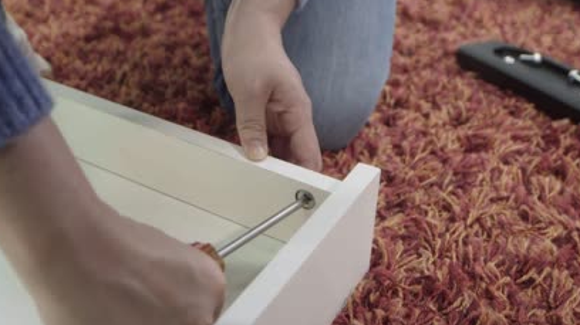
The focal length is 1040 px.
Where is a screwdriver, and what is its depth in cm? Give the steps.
Location: (258, 230)
Edge pixels: (208, 256), (313, 196)
Apparent span = sqrt((313 - 208)^2 + (256 - 196)^2) = 121 px
Physical span: about 9.5 cm
Distance from the camera = focal length * physical span / apparent span = 1040 * 9.5 / 121 = 81.7 cm
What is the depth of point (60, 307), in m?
0.616
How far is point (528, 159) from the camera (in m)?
1.009
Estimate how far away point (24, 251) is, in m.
0.606
